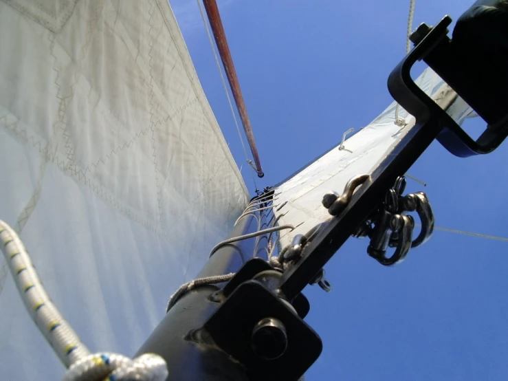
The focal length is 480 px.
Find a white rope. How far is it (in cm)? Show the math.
Location: (197, 284)
Endpoints: (168, 302), (234, 272)
Size in pixels = √((234 − 168)² + (302 − 272)²) = 72 px
Physical size ≈ 9.0 cm
Depth = focal length × physical size ÷ size in pixels = 480 × 9.0 ÷ 72 = 60.0 cm
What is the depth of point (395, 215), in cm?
52.0
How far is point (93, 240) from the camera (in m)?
0.813
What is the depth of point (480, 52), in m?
0.537
